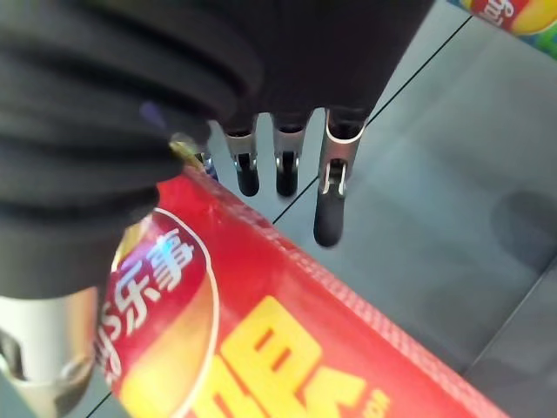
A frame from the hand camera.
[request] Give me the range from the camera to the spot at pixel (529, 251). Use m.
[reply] 0.26 metres
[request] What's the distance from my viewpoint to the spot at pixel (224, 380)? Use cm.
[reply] 8 centimetres
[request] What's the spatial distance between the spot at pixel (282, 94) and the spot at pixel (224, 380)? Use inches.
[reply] 3 inches
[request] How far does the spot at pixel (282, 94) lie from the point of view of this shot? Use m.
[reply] 0.07 metres
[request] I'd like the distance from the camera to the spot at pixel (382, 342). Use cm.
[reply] 8 centimetres
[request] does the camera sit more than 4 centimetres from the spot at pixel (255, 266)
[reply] yes
